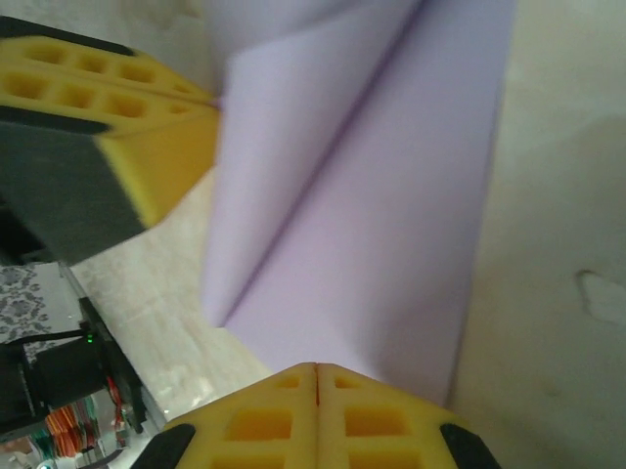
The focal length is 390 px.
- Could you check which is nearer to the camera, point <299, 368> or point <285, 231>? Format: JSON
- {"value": "point <299, 368>"}
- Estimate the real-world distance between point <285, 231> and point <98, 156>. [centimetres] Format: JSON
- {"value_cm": 5.4}
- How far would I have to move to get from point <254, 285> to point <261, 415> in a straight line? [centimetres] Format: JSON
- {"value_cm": 7.2}
